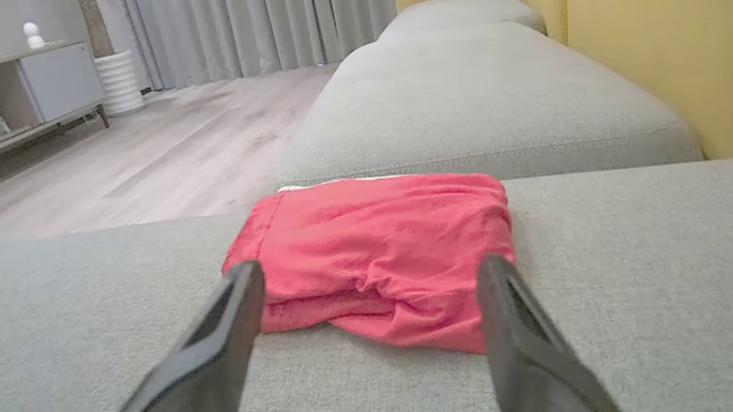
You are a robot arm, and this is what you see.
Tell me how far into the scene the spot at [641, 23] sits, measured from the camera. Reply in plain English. The depth is 88.6 cm.
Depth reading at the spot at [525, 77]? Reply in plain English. Around 84.2 cm.
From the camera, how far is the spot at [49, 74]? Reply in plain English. Estimated at 266.6 cm.
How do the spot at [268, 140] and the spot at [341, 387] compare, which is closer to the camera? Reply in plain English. Looks like the spot at [341, 387].
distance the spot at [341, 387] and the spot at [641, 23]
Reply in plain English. Close to 88.0 cm.
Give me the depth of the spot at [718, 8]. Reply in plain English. Approximately 62.4 cm.
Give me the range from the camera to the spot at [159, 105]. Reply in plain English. Its depth is about 352.0 cm.
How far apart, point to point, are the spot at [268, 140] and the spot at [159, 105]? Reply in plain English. Roughly 166.7 cm in a straight line.
